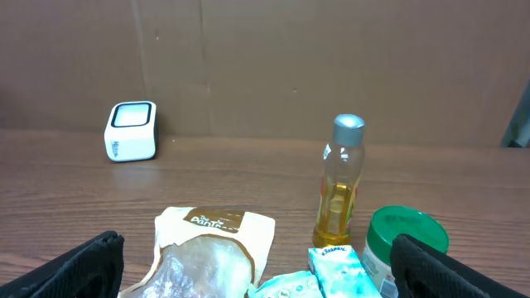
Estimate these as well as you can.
In the pointing direction, the distance still to close between the jaws and the bottle seen at (344,148) is 18.0 centimetres.
To grasp the bottle seen at (344,148), the jaws have to slide right.
